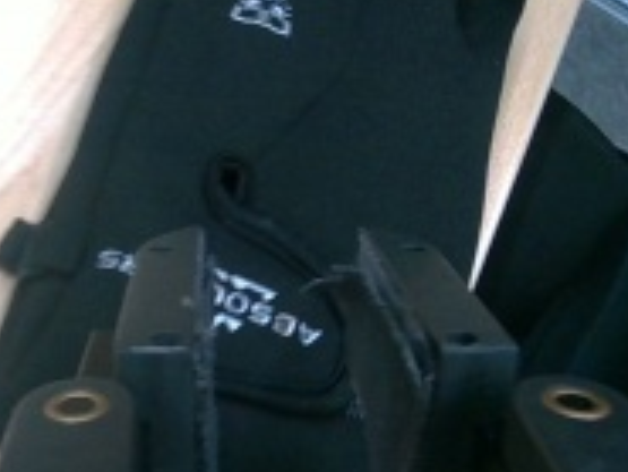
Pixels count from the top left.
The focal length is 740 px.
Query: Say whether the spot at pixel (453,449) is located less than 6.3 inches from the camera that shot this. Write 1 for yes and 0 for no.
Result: 1
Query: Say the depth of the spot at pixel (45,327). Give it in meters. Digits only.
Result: 0.158
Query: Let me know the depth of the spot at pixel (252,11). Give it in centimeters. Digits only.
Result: 19.6
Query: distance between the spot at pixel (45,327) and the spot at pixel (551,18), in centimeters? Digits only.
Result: 19.0
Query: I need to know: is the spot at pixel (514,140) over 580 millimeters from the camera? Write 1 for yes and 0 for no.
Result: 0
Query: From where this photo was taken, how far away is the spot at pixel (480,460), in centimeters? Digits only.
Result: 8.4
